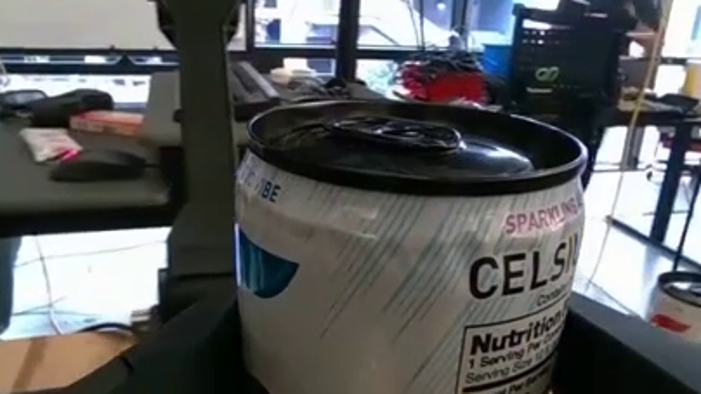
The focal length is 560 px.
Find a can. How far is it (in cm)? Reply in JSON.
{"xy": [410, 200], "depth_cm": 7.2}
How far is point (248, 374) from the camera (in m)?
0.090
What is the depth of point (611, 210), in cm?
336.5
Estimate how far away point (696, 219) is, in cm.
338.0
